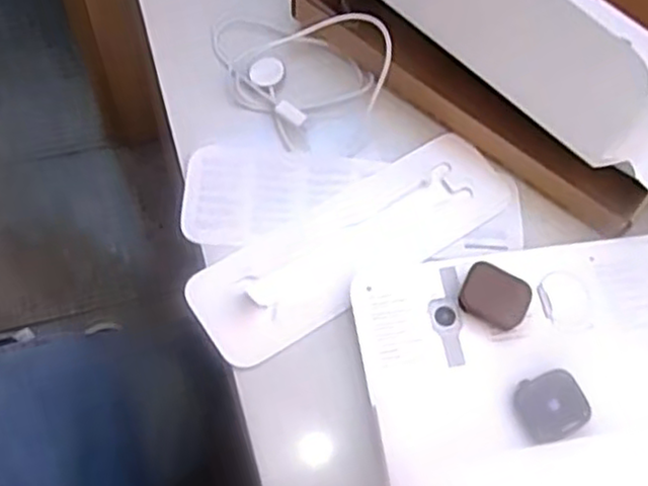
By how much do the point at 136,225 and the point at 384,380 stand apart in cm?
91.4

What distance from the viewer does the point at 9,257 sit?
1.222 meters

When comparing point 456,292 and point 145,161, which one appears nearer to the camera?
point 456,292

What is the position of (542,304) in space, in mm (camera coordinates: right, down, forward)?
(136, 38, 454)

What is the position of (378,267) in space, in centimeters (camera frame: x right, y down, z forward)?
(3.4, 1.6, 46.6)

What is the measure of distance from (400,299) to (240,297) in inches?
3.89

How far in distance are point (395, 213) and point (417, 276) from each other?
50 millimetres

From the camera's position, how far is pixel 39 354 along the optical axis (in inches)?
23.00

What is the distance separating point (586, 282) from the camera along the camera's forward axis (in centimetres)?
46.3

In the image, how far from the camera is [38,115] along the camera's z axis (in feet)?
4.567

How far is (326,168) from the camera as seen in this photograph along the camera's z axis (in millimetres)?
506

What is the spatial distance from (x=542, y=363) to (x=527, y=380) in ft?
0.048

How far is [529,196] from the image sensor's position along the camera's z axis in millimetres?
504

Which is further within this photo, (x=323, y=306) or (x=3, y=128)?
(x=3, y=128)

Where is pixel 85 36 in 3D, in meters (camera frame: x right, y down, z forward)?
(-0.438, -0.379, 1.375)

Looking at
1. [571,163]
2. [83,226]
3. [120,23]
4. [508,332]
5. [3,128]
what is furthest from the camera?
[3,128]

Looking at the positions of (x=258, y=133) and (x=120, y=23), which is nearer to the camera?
(x=258, y=133)

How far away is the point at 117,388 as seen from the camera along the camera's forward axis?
60.9 cm

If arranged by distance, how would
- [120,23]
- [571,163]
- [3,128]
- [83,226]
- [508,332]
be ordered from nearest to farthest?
[508,332], [571,163], [120,23], [83,226], [3,128]

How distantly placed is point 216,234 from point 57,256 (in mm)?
839

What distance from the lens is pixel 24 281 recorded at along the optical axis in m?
1.214

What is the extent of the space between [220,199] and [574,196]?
23.8 cm

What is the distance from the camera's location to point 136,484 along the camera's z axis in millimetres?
576
